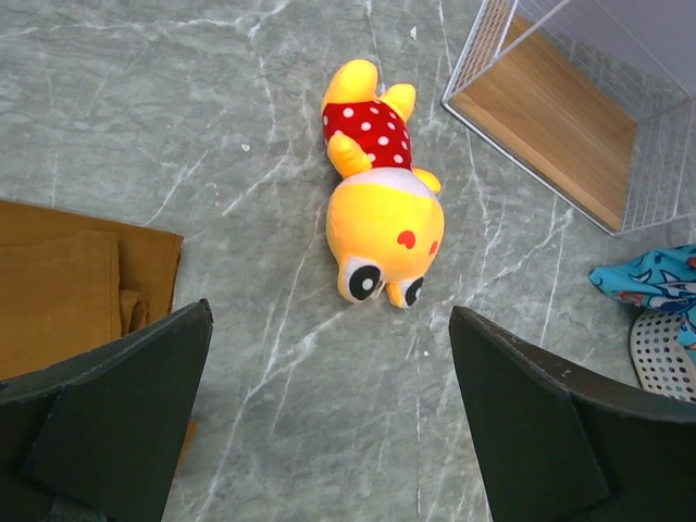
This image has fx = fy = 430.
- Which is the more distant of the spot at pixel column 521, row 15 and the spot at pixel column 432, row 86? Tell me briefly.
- Looks like the spot at pixel column 521, row 15.
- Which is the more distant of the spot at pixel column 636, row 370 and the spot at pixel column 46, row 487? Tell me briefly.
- Looks like the spot at pixel column 636, row 370.
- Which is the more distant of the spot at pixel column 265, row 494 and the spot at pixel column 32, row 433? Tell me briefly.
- Looks like the spot at pixel column 265, row 494.
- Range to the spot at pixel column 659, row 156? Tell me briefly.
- Maybe 57.6 centimetres.
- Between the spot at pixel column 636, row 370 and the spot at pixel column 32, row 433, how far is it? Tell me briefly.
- Roughly 64.0 centimetres in a straight line.
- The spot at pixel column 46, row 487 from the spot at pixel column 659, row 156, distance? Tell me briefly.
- Roughly 72.0 centimetres in a straight line.
